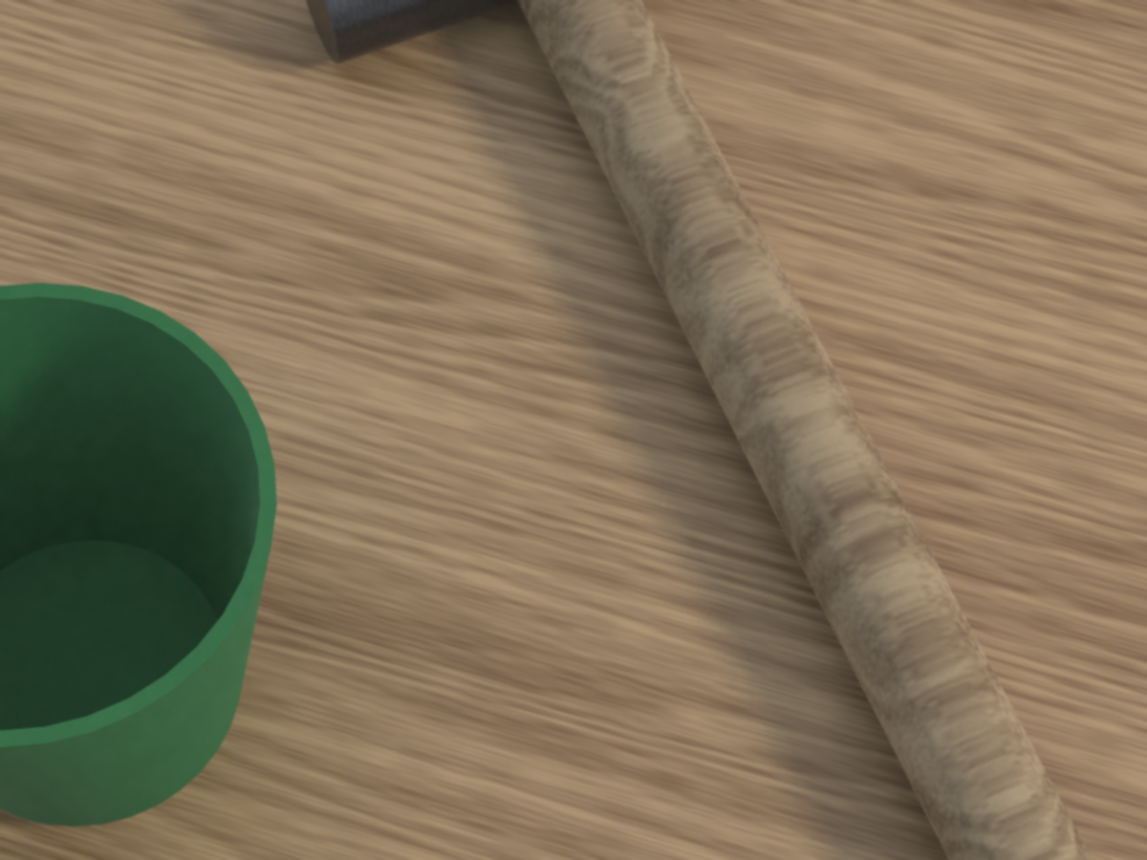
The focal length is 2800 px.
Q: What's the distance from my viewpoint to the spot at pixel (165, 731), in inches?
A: 19.9
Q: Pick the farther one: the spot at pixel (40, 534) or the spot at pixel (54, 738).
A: spot at pixel (40, 534)
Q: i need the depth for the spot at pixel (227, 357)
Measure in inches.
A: 23.8
